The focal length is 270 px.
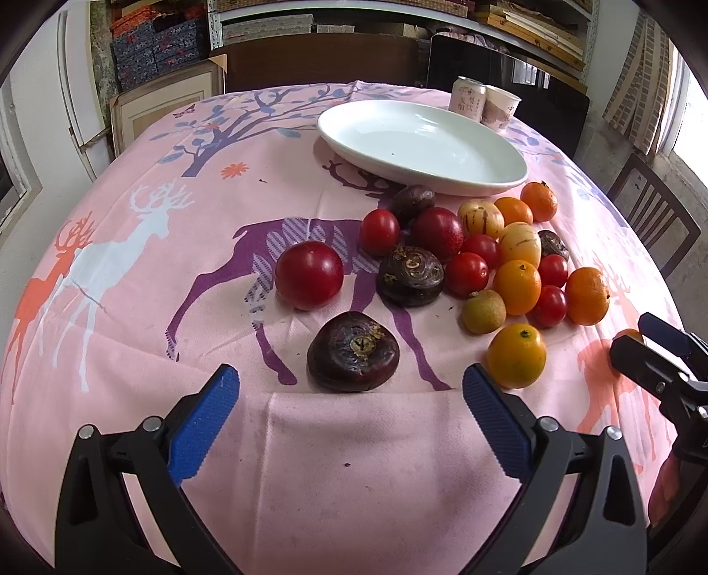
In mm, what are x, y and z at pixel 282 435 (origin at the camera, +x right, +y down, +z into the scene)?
(-34, 73, 121)

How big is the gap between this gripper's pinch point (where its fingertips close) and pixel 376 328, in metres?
0.02

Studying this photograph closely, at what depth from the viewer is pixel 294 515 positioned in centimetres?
9.6

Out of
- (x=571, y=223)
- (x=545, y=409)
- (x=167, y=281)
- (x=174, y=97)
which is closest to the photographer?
(x=545, y=409)

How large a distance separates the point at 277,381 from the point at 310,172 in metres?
0.21

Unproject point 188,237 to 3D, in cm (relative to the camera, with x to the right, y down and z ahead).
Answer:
(-13.8, -4.6, 20.0)

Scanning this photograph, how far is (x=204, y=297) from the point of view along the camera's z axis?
0.17 meters

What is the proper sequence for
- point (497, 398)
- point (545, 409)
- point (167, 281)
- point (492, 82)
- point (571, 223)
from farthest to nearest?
point (492, 82), point (571, 223), point (167, 281), point (545, 409), point (497, 398)

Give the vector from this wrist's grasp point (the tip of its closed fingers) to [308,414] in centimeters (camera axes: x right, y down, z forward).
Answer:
(-2.1, 2.8, -0.3)

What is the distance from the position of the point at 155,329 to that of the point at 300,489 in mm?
137

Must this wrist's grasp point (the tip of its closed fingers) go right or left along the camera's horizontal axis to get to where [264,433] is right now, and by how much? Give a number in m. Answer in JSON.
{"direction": "left", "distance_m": 0.043}

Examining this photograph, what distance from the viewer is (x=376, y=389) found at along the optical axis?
0.14 metres

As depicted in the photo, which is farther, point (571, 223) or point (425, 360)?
point (571, 223)

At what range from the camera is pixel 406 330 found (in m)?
0.16

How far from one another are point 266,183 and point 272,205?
0.04 meters

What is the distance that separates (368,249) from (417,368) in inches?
3.40

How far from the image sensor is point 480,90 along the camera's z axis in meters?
0.34

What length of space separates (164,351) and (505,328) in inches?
8.08

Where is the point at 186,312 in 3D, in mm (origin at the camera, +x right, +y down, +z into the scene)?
(-111, 14, 160)

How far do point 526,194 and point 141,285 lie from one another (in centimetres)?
37.1

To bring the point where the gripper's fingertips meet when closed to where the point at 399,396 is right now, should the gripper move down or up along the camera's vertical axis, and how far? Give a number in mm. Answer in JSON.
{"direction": "down", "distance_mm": 21}

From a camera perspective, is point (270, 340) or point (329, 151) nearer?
point (270, 340)

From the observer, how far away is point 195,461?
0.07 m

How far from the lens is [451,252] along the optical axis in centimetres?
17.8

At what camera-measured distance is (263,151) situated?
285 millimetres

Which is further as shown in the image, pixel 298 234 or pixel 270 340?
pixel 298 234

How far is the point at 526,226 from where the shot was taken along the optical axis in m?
0.17
